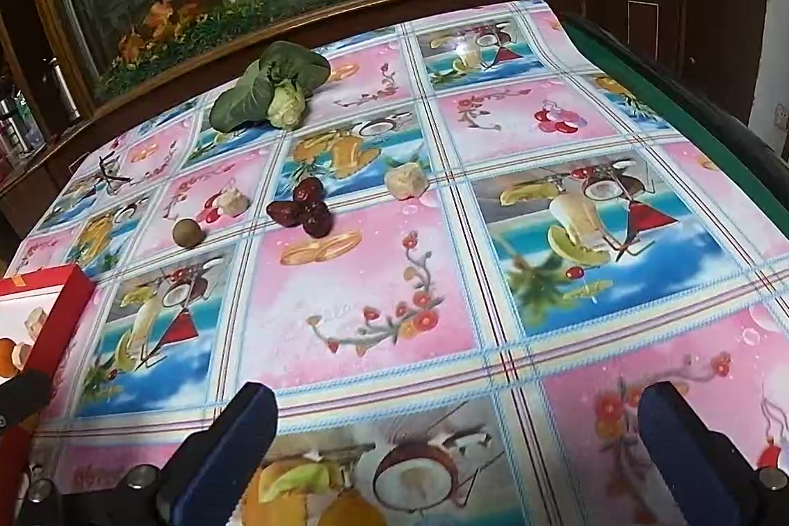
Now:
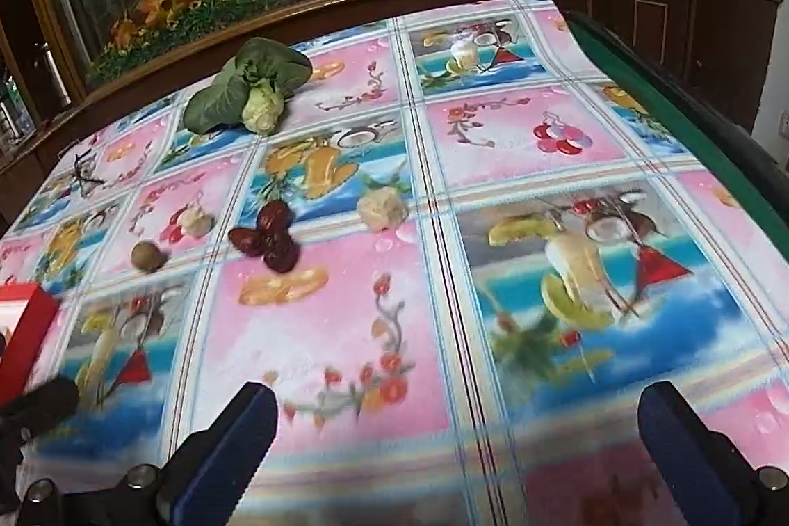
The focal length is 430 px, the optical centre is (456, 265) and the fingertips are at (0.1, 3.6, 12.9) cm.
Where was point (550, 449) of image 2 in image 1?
[564, 359]
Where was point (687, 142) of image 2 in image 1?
[672, 120]
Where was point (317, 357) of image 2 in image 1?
[356, 300]
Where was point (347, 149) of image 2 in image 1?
[369, 137]
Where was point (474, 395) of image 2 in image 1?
[496, 320]
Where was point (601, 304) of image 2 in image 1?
[599, 246]
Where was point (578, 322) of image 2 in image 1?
[580, 260]
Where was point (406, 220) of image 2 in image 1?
[428, 189]
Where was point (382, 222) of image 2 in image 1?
[407, 190]
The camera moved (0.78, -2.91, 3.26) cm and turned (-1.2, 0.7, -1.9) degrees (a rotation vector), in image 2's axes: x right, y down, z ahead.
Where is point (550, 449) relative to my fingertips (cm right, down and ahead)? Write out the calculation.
In image 1: (564, 359)
Lens distortion: too large to triangulate
Estimated depth ≈ 14.1 cm
Right of the camera ≈ 3.4 cm
Down from the camera ≈ 6.6 cm
Offset = (right, down, depth) - fingertips = (3.4, 6.6, 14.1) - (0.1, 3.6, 12.9) = (3.3, 3.0, 1.2) cm
If I closed now, would that point be between the fingertips? no
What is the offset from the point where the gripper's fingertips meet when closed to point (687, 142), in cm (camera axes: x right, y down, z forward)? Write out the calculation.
In image 1: (672, 120)
Lens distortion: too large to triangulate
Estimated depth ≈ 26.3 cm
Right of the camera ≈ 16.3 cm
Down from the camera ≈ -8.7 cm
Offset = (right, down, depth) - fingertips = (16.3, -8.7, 26.3) - (0.1, 3.6, 12.9) = (16.2, -12.3, 13.4) cm
If I closed now, would that point be between the fingertips? no
